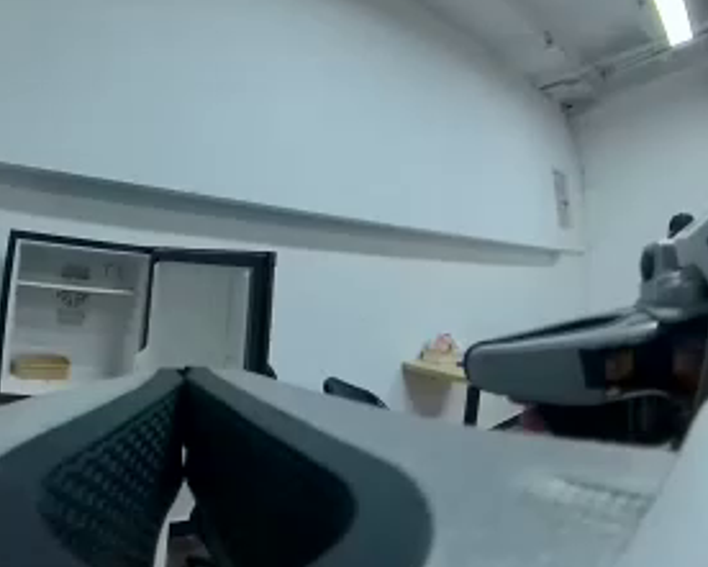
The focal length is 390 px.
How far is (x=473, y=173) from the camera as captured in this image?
9.243ft

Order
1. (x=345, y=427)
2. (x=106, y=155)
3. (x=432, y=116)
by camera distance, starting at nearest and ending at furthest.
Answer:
(x=345, y=427) → (x=106, y=155) → (x=432, y=116)

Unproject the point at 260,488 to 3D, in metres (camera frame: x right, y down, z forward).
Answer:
(-0.018, 0.047, 0.087)

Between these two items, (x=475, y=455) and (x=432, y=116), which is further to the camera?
(x=432, y=116)

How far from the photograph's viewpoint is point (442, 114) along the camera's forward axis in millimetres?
2578

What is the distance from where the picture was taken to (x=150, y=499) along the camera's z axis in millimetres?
91

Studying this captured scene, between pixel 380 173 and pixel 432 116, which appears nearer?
pixel 380 173

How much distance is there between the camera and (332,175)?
73.59 inches

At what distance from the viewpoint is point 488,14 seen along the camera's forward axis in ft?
8.936

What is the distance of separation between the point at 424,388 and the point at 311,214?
1437mm

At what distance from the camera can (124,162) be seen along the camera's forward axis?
1.150 meters

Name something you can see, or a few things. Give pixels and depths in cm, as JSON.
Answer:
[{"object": "container", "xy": [44, 363], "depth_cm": 91.8}]

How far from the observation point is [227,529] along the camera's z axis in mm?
98

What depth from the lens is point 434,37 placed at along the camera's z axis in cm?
259.4

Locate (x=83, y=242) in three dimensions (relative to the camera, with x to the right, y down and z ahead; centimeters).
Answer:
(-70.8, -8.1, 86.3)

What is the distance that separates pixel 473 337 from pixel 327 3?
2.420 metres

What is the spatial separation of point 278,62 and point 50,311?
147.9cm

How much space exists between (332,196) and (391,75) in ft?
3.139
